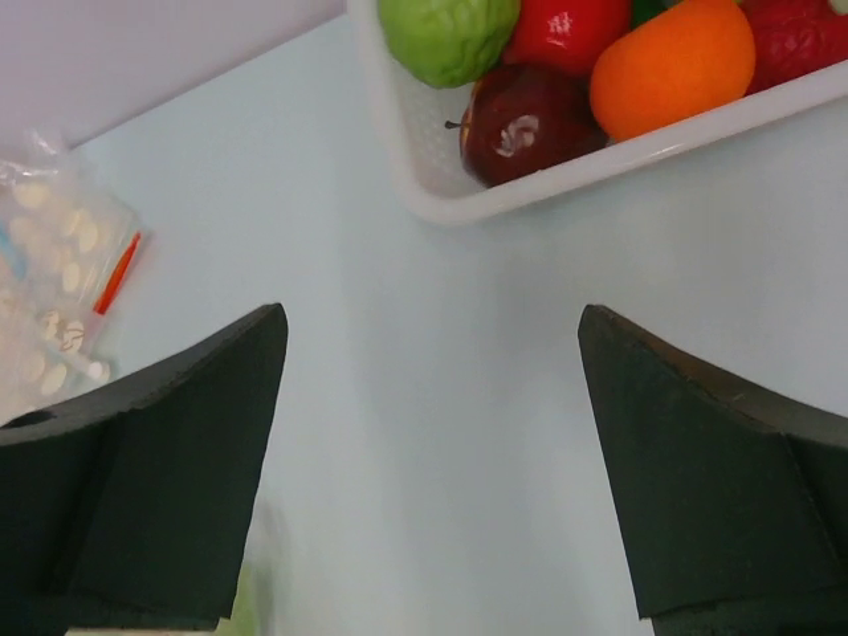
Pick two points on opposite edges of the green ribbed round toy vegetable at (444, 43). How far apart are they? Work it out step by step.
Actual size ≈ 6.5 cm
Endpoints: (387, 43), (505, 43)
Apparent size = 505 - 387 = 118 px
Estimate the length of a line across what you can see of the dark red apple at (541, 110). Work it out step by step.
Actual size ≈ 7.3 cm
Endpoints: (460, 140), (587, 94)
Apparent size = sqrt((587 - 460)^2 + (140 - 94)^2) = 135 px
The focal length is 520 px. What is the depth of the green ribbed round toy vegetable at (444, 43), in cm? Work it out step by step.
Distance = focal length * actual size / apparent size = 520 * 6.5 / 118 = 28.6 cm
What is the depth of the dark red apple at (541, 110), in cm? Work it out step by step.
Distance = focal length * actual size / apparent size = 520 * 7.3 / 135 = 28.1 cm
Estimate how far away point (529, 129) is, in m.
0.281
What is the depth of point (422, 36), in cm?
26.7
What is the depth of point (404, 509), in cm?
34.7
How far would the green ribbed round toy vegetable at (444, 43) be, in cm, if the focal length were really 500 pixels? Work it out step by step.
Distance = focal length * actual size / apparent size = 500 * 6.5 / 118 = 27.5 cm
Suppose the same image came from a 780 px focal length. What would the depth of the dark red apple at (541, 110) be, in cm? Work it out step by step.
Distance = focal length * actual size / apparent size = 780 * 7.3 / 135 = 42.2 cm
